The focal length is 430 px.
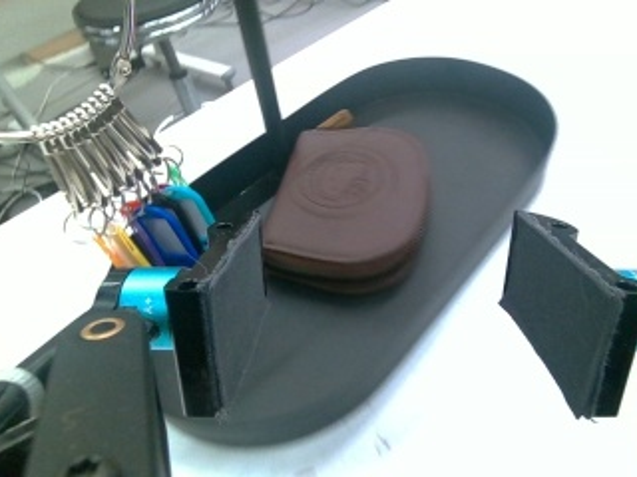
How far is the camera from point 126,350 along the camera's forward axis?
0.065 metres

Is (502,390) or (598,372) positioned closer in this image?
(598,372)

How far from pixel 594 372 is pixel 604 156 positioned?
0.248 meters

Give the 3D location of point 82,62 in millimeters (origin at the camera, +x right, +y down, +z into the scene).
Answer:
(-1024, -769, 1949)

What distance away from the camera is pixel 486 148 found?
285mm

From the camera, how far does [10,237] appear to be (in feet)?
0.993

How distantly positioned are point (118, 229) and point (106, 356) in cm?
15.1

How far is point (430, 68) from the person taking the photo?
1.042ft

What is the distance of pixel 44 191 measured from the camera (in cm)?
136.0

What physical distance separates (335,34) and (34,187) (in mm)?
1288

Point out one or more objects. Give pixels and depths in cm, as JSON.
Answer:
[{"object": "brown pouch", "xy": [345, 209], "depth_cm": 22.8}]

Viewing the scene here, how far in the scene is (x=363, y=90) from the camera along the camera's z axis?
0.322 meters

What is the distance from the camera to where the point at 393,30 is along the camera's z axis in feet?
1.374

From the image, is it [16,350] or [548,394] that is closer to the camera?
[548,394]

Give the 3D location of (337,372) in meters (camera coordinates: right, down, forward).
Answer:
(0.009, 0.062, 0.200)

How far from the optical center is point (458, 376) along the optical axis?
189 mm

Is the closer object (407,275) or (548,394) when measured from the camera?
(548,394)

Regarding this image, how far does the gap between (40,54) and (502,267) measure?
2.342 metres
